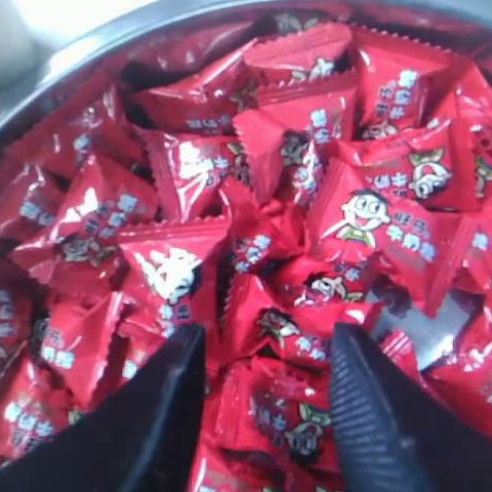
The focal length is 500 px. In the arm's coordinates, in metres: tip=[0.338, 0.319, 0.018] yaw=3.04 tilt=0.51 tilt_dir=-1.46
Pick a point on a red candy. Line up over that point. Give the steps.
Red candy: pixel (71, 255)
Where the gripper would land: (275, 350)
Offset right in the picture: about -0.056 m
Offset up in the picture: about 0.025 m
Picture right, in the arm's axes = (cos(yaw), sin(yaw)) = (cos(3.04), sin(3.04)) = (-0.995, 0.101)
Picture up, in the arm's axes = (-sin(yaw), cos(yaw)) = (-0.101, -0.995)
Move = offset right * picture right + offset up * picture up = -0.056 * (-0.995, 0.101) + 0.025 * (-0.101, -0.995) = (0.053, -0.031) m
New position = tip + move = (0.338, 0.319) + (0.053, -0.031) = (0.391, 0.288) m
Length of the move = sqrt(0.053^2 + (-0.031)^2) = 0.061 m
Lined up before moving (within 0.02 m)? 0.061 >= 0.02, so no
